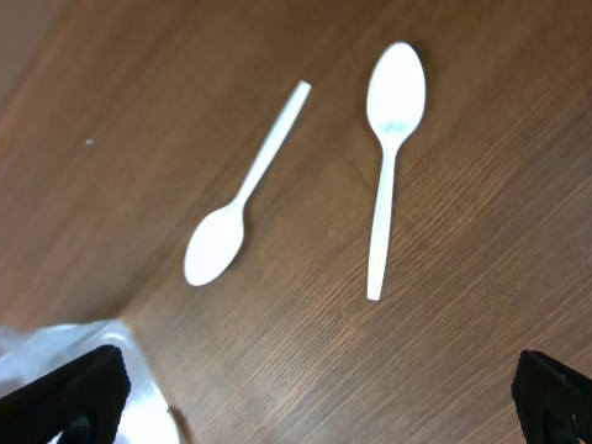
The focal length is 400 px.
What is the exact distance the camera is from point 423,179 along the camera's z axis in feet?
0.86

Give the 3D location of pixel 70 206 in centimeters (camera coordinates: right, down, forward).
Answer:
(-19.8, -1.4, 36.4)

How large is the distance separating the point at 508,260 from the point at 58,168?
37.6cm

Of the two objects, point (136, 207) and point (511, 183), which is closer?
point (511, 183)

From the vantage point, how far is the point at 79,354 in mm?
345

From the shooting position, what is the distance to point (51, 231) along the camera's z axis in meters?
0.37

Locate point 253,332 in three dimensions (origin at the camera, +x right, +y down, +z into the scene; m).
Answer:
(-0.031, 0.082, 0.299)

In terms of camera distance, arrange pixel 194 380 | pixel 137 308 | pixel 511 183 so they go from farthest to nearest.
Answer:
pixel 137 308 > pixel 194 380 > pixel 511 183

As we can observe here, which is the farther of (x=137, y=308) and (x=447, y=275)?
(x=137, y=308)

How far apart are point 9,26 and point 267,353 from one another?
349 mm

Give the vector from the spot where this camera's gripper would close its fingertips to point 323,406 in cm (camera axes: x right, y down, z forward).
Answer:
(1.4, 9.4, 18.3)

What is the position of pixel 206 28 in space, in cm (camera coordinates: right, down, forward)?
(-7.1, -15.5, 32.4)

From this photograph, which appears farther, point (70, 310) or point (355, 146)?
point (70, 310)

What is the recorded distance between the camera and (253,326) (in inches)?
11.77

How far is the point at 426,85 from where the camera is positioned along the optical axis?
0.26 m

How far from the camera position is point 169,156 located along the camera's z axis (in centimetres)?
33.0

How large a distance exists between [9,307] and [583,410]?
0.45 meters

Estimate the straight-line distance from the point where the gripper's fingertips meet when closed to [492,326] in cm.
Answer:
19.2

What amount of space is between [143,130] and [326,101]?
0.16m

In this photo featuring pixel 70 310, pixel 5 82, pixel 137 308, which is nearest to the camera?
pixel 137 308

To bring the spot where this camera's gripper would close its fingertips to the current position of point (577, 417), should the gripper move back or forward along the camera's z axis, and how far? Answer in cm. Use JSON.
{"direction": "back", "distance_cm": 2.5}

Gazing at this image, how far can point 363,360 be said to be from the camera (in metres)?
0.27

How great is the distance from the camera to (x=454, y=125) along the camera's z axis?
0.838ft

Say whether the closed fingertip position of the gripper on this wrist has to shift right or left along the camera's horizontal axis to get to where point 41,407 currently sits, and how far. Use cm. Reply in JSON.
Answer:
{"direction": "left", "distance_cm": 4.8}

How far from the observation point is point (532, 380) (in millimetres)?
84

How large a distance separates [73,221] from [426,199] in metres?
0.30

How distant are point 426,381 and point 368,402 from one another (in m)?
0.04
